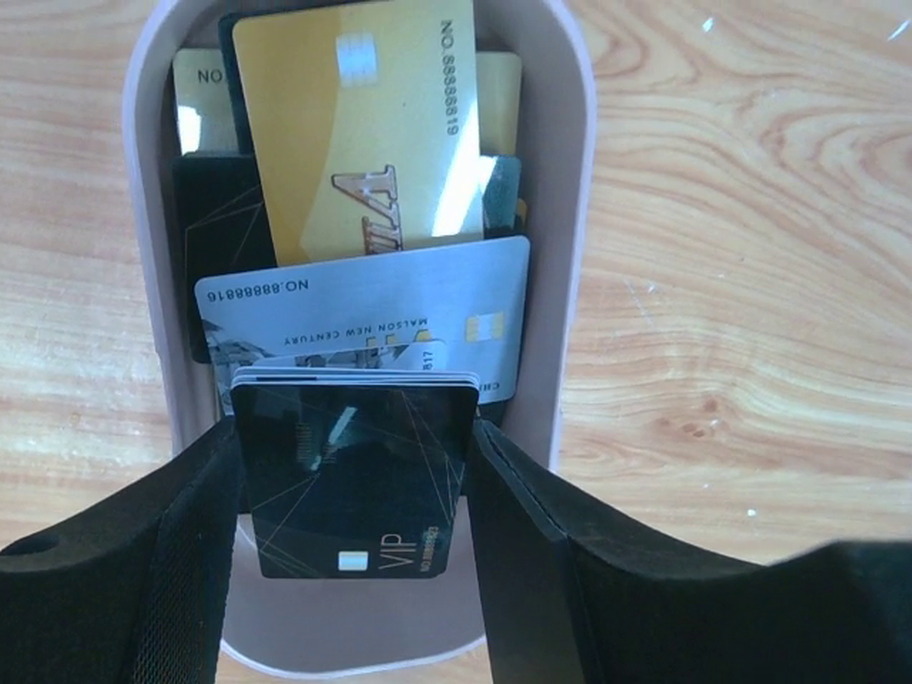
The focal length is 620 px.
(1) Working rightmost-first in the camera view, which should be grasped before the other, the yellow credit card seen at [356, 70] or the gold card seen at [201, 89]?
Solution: the yellow credit card
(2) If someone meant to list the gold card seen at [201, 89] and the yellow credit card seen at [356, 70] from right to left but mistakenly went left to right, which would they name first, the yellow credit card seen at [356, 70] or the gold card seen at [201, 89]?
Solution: the gold card
